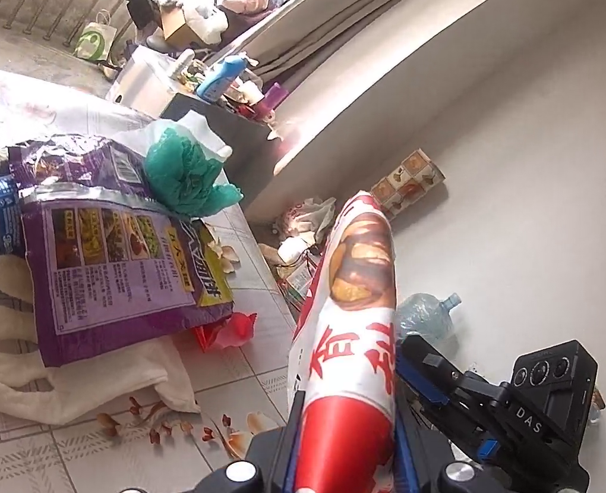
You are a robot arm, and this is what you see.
Distance from camera: which is greater, the spot at (580,138) or the purple snack bag seen at (106,267)? the spot at (580,138)
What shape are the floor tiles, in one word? Square
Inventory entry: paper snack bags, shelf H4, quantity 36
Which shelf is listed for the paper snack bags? Shelf H4
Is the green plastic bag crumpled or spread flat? Crumpled up
Report the depth value at the spot seen at (63,385). 17.5 cm
how far away is the red wrapper seen at (224,332) from the camera in this shot 30.9 cm
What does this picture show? A black gripper holds a red and white paper bag over a tiled surface with a purple package, a crumpled green plastic bag and a white cloth, with more clutter near the wall.
